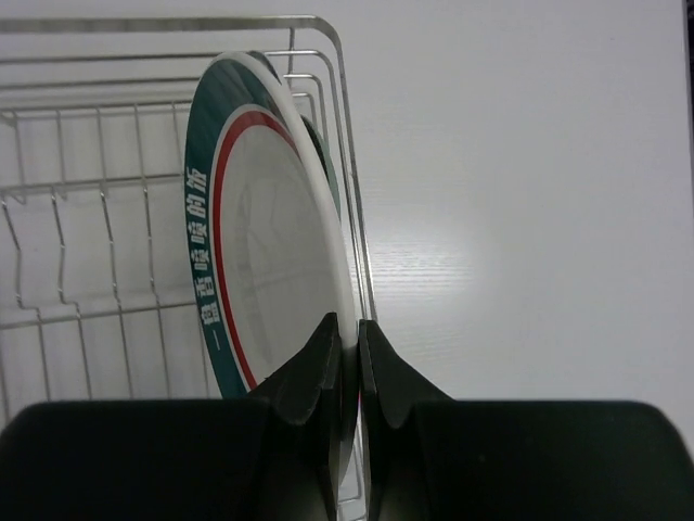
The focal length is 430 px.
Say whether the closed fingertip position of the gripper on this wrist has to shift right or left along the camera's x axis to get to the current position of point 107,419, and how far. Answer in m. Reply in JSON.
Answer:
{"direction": "left", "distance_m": 0.016}

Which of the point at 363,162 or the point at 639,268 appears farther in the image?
the point at 639,268

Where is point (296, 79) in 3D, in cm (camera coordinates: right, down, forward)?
(-5.5, -17.5, 40.0)

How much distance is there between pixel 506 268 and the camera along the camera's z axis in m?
0.433

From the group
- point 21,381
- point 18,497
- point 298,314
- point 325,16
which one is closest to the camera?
point 18,497

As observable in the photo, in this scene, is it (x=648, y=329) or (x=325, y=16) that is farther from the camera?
(x=648, y=329)

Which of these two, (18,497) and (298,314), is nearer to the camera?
(18,497)

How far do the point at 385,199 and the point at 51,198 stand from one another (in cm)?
29.1

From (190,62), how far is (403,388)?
1.294 feet

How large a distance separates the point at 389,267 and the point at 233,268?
20.1cm

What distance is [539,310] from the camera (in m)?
0.438

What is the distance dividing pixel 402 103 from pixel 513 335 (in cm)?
25.7

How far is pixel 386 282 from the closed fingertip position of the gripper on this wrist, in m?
0.262

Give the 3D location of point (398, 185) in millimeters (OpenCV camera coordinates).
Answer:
(42, -78, 414)

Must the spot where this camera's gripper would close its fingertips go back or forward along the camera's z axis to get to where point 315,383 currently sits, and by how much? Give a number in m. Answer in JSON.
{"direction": "back", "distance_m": 0.061}

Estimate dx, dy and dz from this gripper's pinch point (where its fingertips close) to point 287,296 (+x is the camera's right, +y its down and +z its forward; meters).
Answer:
(-0.028, -0.007, 0.047)

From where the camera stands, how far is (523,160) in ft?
1.446

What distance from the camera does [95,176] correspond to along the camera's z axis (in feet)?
1.192

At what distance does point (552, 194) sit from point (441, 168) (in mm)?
125

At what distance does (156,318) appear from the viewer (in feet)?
1.211

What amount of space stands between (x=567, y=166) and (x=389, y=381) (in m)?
0.442

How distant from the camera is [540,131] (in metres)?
0.446

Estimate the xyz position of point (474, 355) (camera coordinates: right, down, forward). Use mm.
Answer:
(118, 89, 422)

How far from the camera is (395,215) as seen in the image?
1.354ft

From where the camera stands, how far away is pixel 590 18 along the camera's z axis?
18.21 inches

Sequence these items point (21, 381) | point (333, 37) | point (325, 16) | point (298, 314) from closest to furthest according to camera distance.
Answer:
point (298, 314) → point (333, 37) → point (21, 381) → point (325, 16)

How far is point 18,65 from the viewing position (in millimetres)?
355
